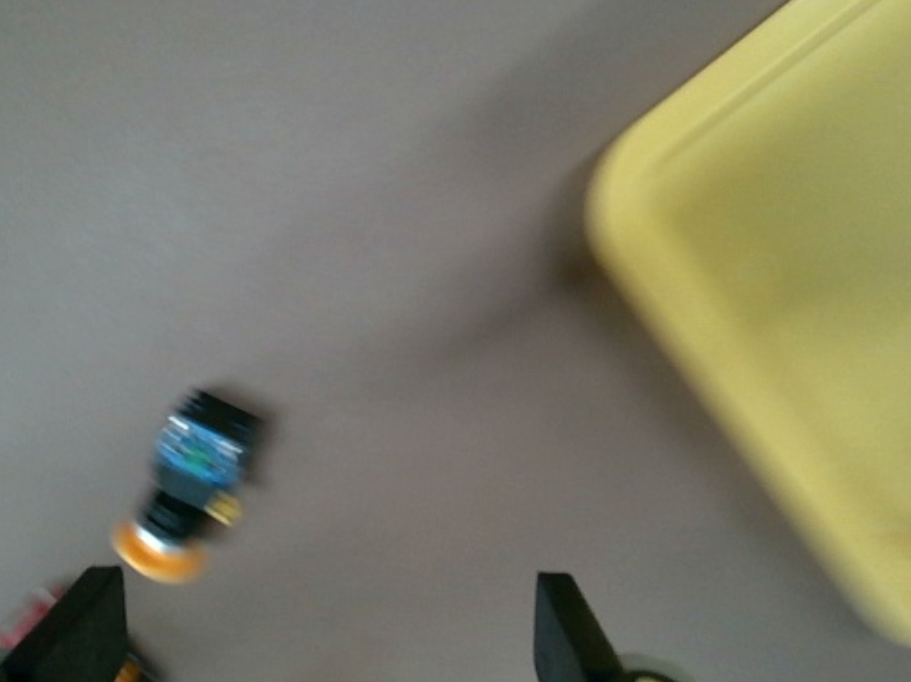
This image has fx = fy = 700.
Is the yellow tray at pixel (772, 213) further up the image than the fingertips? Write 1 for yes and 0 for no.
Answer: 1
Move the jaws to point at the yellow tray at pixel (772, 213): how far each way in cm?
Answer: Right: 16.0 cm, up: 9.3 cm
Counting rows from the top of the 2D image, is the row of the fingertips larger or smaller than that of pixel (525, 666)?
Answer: Smaller
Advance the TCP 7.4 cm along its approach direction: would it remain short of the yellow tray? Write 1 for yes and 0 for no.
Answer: 1
